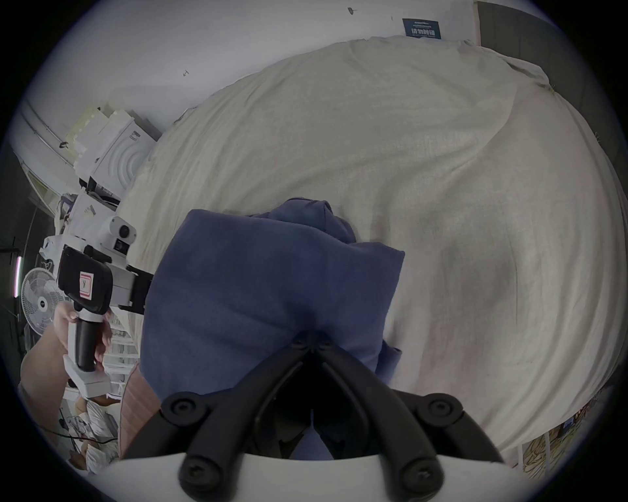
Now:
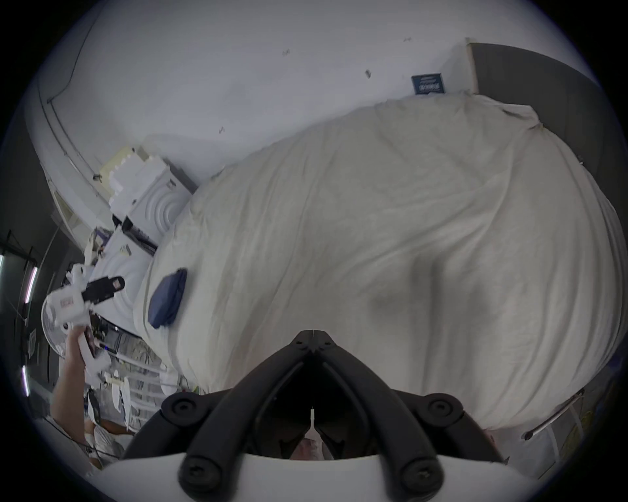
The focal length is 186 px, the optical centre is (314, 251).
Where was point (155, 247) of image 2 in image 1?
[118, 202]
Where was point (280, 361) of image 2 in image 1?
on the gripper
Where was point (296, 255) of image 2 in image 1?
[206, 186]
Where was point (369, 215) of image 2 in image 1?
[299, 128]
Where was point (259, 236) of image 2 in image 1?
[184, 170]
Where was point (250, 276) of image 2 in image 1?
[166, 217]
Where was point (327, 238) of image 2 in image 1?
[241, 160]
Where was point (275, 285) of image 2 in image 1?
[180, 224]
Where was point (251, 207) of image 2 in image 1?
[190, 142]
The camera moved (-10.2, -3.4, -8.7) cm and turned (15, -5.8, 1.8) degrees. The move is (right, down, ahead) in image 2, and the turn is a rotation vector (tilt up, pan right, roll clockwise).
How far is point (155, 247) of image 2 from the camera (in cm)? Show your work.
Match in image 1: (118, 202)
Lens distortion: too large to triangulate
Depth by eye ≈ 106.1 cm
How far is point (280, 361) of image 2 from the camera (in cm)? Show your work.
Match in image 1: it moves with the camera, so can't triangulate
Depth by eye ≈ 7.3 cm
